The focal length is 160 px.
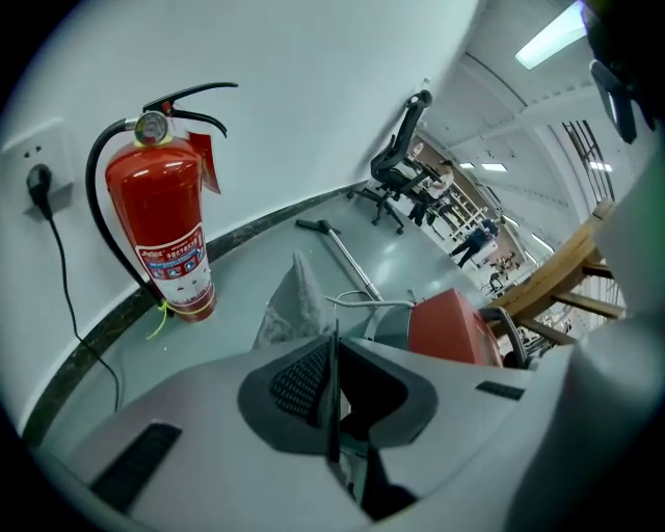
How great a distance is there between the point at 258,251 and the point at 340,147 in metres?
0.659

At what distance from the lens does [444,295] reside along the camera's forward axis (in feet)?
0.543

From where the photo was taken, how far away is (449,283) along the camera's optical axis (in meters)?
1.570

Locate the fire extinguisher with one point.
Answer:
[166, 223]

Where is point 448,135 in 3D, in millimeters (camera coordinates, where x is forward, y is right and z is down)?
(3563, 3800, -4198)

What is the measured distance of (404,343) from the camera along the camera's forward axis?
0.159 metres

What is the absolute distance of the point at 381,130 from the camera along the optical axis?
0.973m

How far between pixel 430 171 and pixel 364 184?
1.103 meters

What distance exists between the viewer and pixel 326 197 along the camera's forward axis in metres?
1.102

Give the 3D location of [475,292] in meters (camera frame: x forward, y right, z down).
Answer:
(2.150, 2.488, 0.507)

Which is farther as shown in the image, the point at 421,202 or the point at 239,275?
the point at 421,202

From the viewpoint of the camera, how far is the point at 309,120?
389mm

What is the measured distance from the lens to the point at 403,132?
97.7cm

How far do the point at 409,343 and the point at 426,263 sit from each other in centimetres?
162.4

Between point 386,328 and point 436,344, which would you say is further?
point 386,328

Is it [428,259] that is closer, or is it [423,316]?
[423,316]

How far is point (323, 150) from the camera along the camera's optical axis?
0.605m

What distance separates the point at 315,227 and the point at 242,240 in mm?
385
